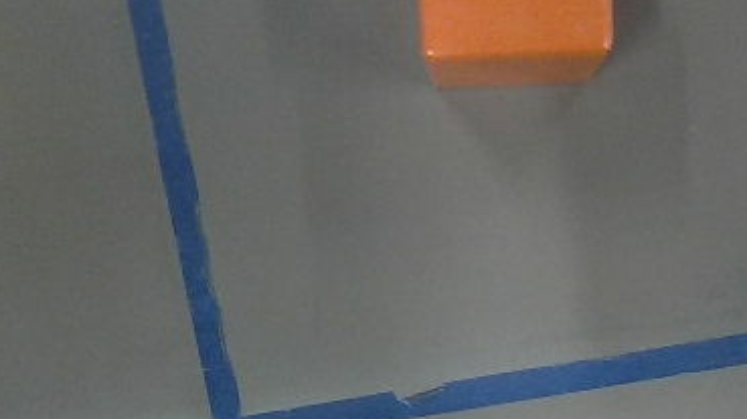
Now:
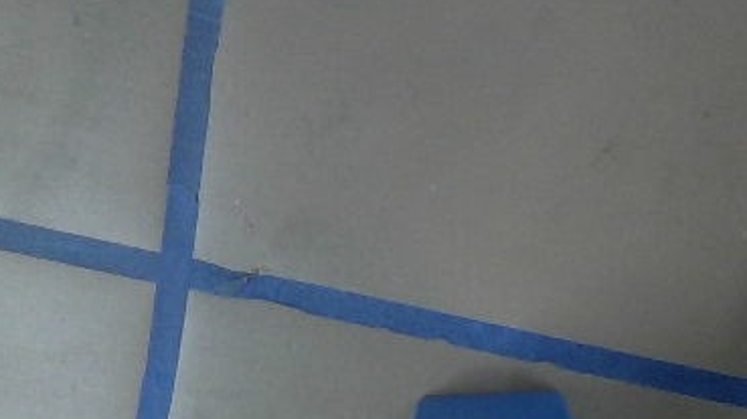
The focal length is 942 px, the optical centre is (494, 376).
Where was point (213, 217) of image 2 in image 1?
out of view
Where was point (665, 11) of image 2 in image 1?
out of view
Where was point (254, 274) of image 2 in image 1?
out of view
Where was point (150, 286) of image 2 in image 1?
out of view
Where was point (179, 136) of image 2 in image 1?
out of view
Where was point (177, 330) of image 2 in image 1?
out of view
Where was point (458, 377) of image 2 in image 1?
out of view
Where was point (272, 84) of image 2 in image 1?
out of view
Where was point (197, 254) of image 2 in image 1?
out of view
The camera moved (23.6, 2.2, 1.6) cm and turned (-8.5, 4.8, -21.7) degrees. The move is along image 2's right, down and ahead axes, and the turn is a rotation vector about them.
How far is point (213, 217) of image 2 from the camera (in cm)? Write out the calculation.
Match in image 1: out of view, so can't triangulate
Estimated depth ≈ 29.0 cm
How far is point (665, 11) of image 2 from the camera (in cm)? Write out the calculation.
Match in image 1: out of view, so can't triangulate
Estimated depth ≈ 27.5 cm
